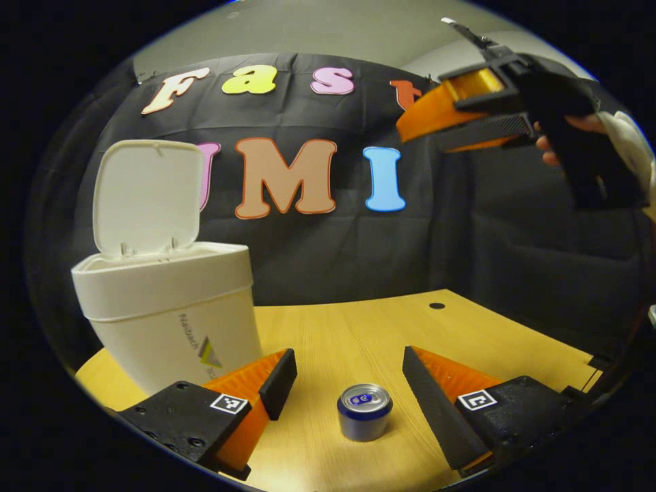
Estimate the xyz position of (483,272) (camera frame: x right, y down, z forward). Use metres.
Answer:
(0.583, 0.113, 0.656)

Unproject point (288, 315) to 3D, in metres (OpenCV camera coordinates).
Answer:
(-0.117, 0.226, 0.588)

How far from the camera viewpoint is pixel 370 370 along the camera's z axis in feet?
1.106

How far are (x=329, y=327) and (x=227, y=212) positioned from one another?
19.39 inches

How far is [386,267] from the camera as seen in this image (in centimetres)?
74.2

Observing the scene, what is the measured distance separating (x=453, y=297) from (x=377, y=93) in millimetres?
940

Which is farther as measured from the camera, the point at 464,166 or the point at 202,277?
the point at 464,166

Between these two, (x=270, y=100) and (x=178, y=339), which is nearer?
(x=178, y=339)

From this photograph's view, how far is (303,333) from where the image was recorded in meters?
0.486

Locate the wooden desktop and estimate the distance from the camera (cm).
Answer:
(348,335), 47.5 cm

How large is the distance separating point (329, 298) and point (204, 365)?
0.581 m

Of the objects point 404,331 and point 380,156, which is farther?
point 380,156

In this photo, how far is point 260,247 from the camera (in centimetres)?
66.8

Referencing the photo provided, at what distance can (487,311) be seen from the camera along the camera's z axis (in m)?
0.498

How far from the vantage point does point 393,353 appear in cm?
38.2

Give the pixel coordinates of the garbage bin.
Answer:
[167, 311]

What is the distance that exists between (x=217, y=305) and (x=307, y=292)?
1.787ft

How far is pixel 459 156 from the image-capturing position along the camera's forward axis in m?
0.724

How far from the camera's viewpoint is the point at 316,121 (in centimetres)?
63.9
